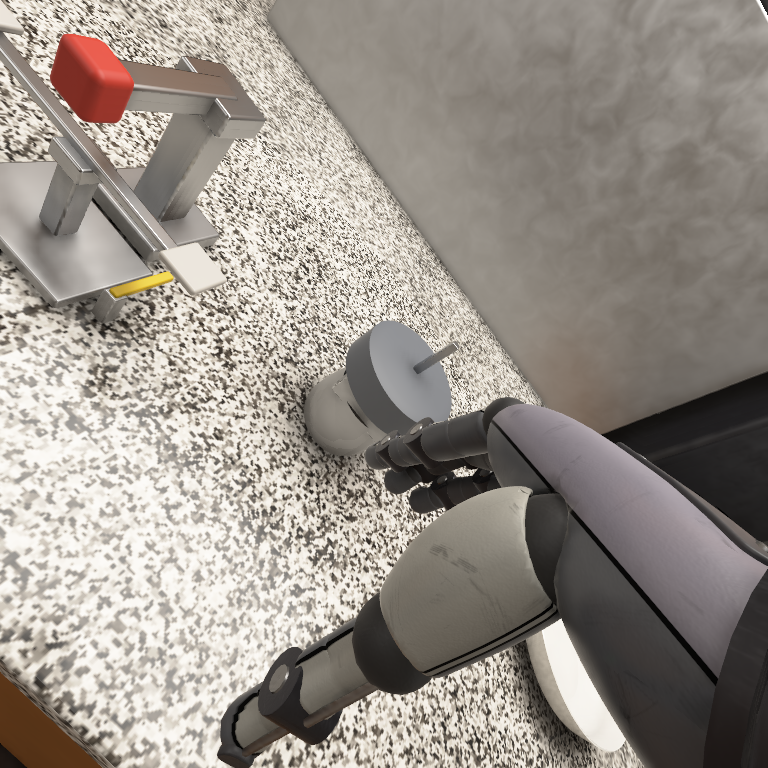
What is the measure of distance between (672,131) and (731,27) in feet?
0.53

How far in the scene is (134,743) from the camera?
0.31 metres

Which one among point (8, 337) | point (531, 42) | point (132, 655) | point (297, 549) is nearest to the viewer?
point (132, 655)

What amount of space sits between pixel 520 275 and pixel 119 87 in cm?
93.2

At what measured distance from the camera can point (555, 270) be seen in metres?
1.04

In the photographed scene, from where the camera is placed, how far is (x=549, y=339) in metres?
1.12

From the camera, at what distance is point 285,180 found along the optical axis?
2.567 ft

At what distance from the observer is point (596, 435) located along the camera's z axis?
0.09m

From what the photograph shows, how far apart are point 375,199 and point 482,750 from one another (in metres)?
1.03

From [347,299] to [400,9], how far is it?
27.01 inches

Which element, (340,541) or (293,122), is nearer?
(340,541)

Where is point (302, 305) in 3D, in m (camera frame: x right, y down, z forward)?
(-0.124, -0.120, 0.657)

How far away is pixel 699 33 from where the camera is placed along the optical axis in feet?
2.53

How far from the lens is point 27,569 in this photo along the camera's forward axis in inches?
12.13

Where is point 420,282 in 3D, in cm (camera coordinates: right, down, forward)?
(8.4, -23.4, 99.6)

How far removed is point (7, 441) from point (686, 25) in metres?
1.17

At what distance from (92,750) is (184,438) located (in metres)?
0.24

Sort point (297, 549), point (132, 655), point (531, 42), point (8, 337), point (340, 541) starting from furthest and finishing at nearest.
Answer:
1. point (531, 42)
2. point (340, 541)
3. point (297, 549)
4. point (8, 337)
5. point (132, 655)

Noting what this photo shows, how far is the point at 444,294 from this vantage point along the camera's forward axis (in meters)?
1.06

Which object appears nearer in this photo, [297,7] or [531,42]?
[531,42]

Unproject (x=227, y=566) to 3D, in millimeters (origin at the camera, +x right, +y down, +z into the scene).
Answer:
(-148, 172, 407)

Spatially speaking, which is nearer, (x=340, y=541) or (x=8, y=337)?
(x=8, y=337)

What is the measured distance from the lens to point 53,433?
0.36m
